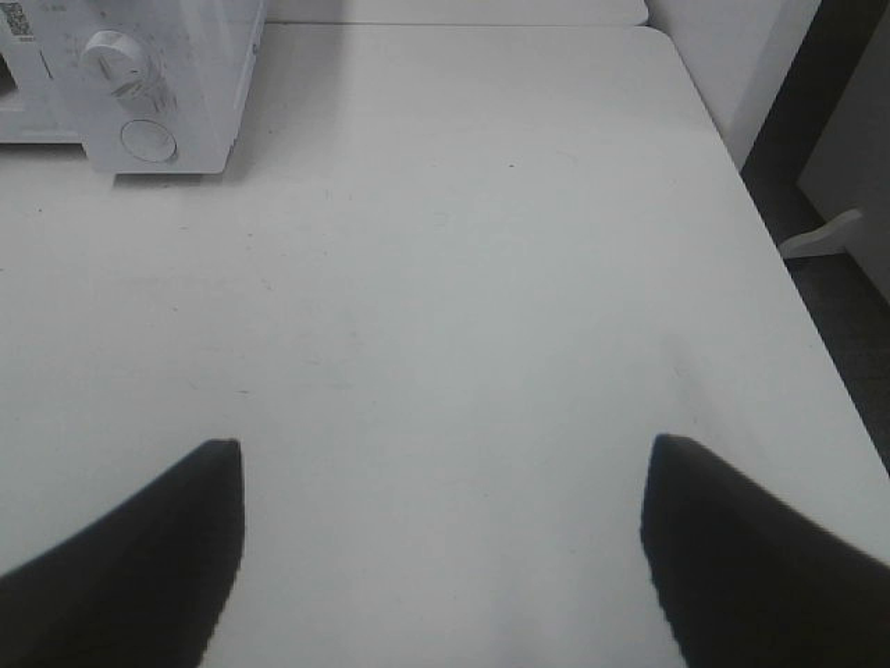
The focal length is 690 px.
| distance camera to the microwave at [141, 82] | 434 millimeters. |
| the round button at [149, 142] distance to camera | 486 millimeters. |
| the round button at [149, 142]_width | 36 millimeters. |
